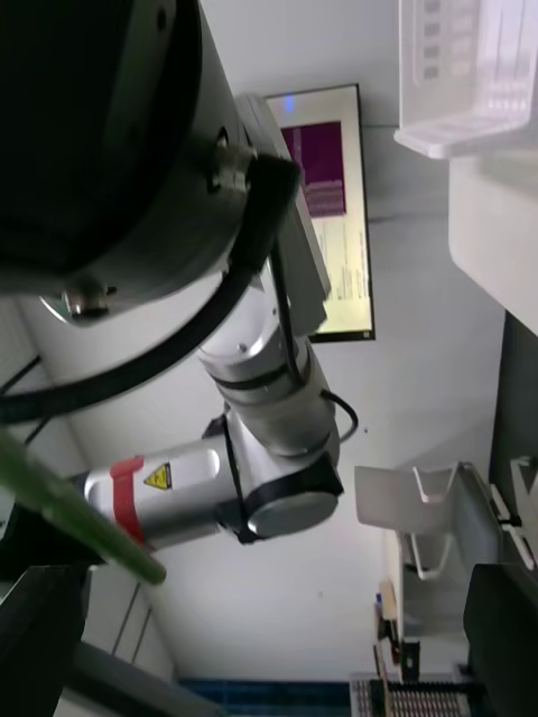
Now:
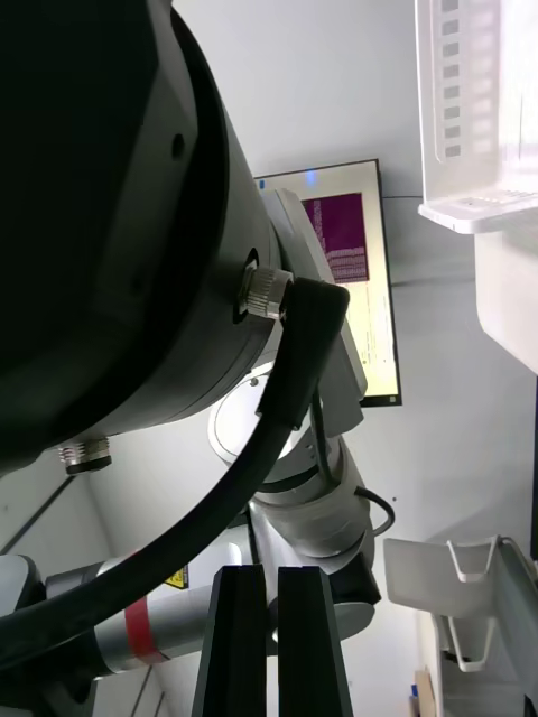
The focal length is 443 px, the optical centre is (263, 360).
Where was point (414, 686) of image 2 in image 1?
[378, 594]
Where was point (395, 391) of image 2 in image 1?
[369, 326]
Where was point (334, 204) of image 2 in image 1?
[314, 133]
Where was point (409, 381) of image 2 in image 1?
[383, 316]
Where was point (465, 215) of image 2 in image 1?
[440, 140]
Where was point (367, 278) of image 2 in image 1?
[344, 212]
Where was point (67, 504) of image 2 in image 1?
[48, 441]
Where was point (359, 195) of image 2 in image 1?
[338, 123]
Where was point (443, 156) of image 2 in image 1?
[421, 78]
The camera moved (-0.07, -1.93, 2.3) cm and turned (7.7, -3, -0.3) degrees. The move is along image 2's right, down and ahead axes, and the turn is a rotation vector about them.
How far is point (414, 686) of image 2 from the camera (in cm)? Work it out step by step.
Match in image 1: (378, 594)
Lens distortion: too large to triangulate
Depth ≈ 319.5 cm
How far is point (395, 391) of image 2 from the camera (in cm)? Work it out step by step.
Match in image 1: (369, 326)
Lens distortion: small
With the camera's turn undone = (369, 326) rotated by (-7.7, 3, 0.3) degrees = (394, 386)
Disparity in y = 386 - 391 = -5 px, too small to triangulate
Depth ≈ 184.1 cm
